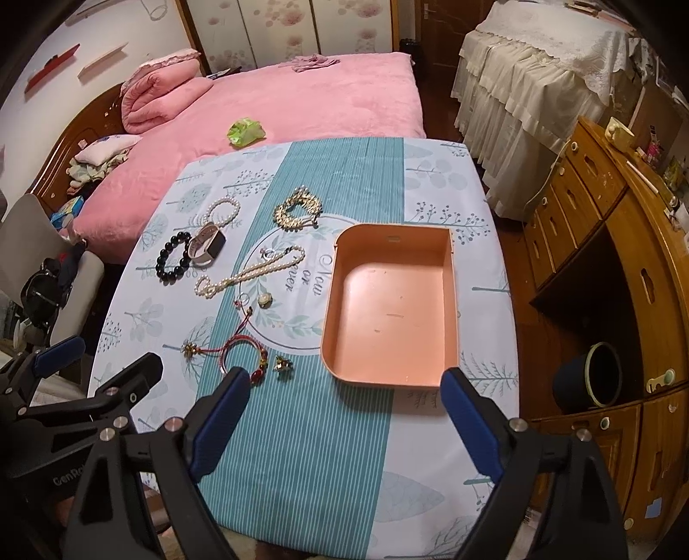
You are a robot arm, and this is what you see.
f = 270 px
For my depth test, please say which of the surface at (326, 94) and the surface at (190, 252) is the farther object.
surface at (326, 94)

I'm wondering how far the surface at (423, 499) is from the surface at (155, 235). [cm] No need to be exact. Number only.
60

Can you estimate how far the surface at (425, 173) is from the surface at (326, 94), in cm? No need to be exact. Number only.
84

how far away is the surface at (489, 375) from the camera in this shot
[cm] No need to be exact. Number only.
25

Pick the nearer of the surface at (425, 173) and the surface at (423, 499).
surface at (423, 499)

